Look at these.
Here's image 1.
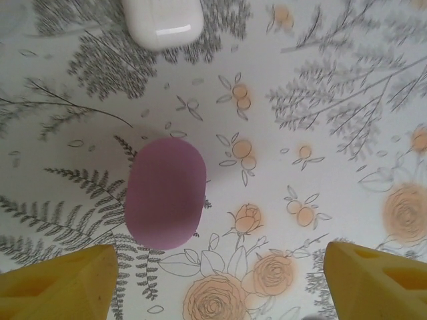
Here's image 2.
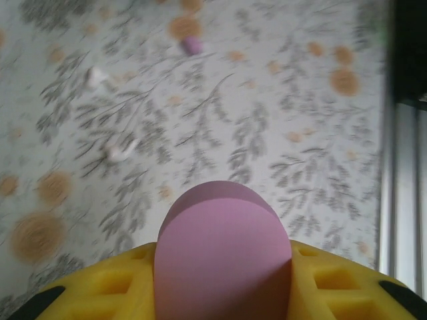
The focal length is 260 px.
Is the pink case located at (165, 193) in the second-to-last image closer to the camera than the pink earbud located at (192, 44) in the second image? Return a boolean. True
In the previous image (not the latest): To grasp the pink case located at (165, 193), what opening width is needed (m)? 0.040 meters
